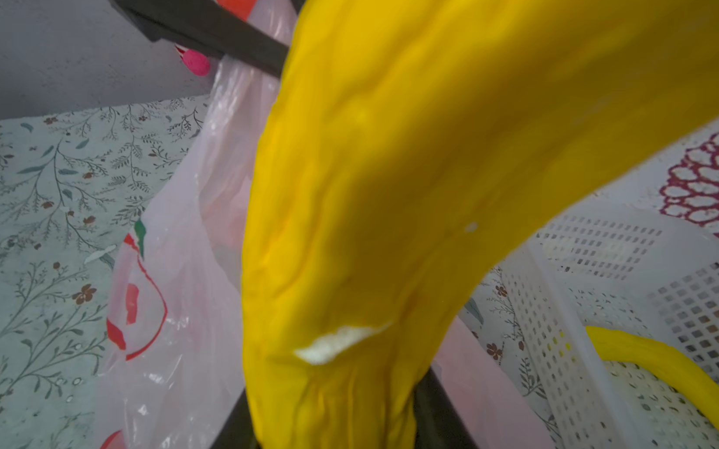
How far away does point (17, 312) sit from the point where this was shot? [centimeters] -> The depth is 25.9 cm.
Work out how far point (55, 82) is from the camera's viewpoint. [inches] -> Somewhere near 18.1 in.
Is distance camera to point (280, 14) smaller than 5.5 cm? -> No.
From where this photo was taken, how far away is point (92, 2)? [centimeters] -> 42.6 cm from the camera.
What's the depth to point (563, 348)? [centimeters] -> 26.0 cm from the camera.
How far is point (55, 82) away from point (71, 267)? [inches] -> The distance is about 15.3 in.
